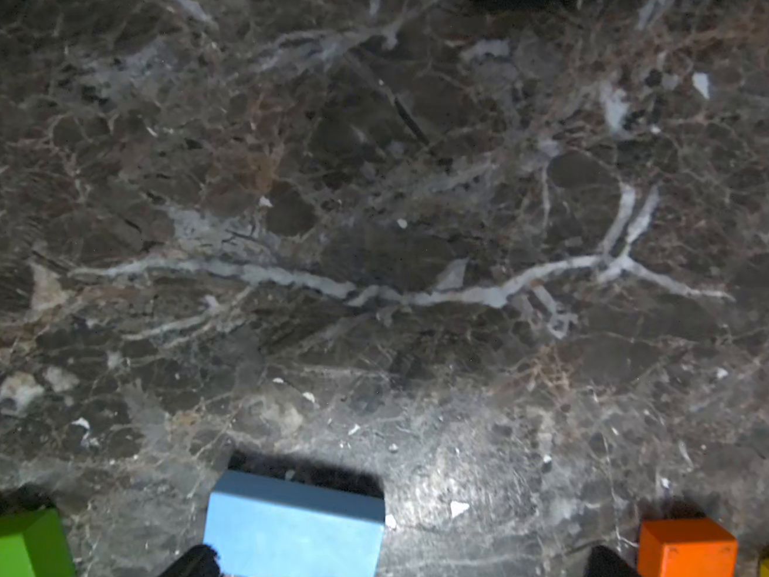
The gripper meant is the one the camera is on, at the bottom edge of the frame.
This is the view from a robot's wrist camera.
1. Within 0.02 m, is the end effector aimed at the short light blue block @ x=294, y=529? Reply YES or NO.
NO
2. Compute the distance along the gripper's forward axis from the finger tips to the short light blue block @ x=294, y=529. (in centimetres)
roughly 3.1 cm
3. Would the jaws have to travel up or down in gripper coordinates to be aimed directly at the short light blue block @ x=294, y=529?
down
